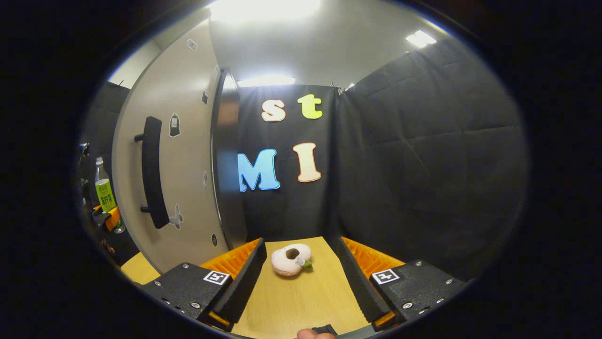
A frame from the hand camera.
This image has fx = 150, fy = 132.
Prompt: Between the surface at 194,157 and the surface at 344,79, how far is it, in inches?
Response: about 98.6 in

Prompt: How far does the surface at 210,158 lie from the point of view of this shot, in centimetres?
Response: about 39.2 cm

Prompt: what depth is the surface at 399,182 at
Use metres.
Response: about 0.625 m

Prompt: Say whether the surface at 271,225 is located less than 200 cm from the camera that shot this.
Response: yes

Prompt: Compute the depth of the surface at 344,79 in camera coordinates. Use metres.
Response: about 1.919 m

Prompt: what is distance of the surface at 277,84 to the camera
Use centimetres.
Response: about 103.9 cm

